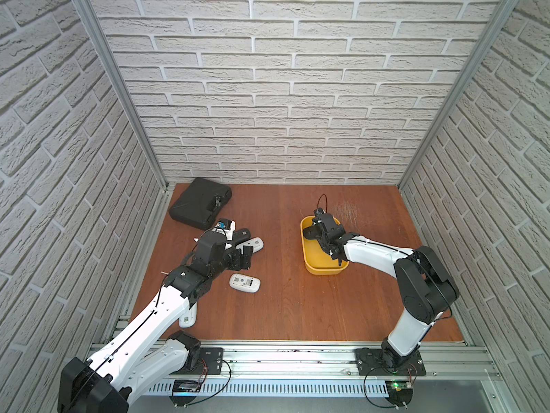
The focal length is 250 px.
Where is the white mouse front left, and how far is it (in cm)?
(188, 319), 81.3 cm
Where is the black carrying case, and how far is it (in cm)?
(197, 206), 107.0 cm
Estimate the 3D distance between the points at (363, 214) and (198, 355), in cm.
84.6
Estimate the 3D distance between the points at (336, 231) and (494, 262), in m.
0.482
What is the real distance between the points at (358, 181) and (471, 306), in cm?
67.1
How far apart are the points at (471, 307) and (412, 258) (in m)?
0.533
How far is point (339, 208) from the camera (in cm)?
114.7
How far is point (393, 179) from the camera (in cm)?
124.3
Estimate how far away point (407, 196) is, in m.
1.242
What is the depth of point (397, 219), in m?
1.109
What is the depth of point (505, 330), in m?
0.714
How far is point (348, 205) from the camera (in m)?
1.157
